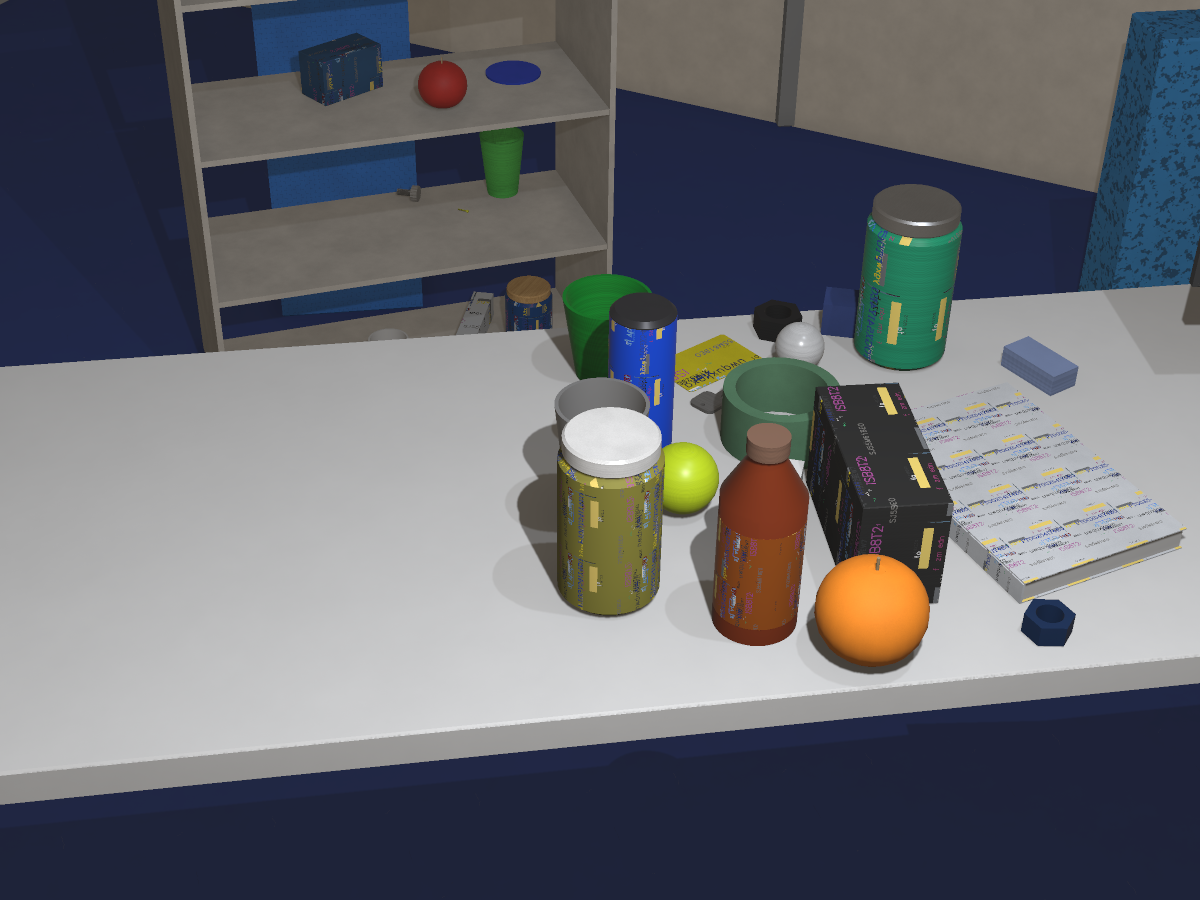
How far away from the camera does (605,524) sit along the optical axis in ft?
4.091

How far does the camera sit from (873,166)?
154.83 inches

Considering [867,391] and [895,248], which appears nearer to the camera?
[867,391]

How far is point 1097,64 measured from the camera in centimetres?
369.9

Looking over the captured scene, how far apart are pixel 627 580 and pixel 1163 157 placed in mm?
1906

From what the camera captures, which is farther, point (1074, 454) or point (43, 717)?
point (1074, 454)

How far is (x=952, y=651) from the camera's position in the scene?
1276 mm

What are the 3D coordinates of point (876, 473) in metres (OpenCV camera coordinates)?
(0.198, 0.017, 1.292)

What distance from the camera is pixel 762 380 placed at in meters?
1.500

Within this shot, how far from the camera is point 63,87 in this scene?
420.9 cm

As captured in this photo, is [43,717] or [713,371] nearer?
[43,717]

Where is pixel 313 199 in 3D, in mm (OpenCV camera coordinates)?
(-517, -452, 3251)

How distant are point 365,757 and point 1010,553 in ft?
1.631

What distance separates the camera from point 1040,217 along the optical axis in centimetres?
375.0

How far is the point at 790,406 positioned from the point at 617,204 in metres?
2.310

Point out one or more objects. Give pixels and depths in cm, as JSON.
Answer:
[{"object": "key", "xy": [708, 402], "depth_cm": 152.5}]

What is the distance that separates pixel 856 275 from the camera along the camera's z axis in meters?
3.541

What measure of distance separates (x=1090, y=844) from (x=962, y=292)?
1.417 meters
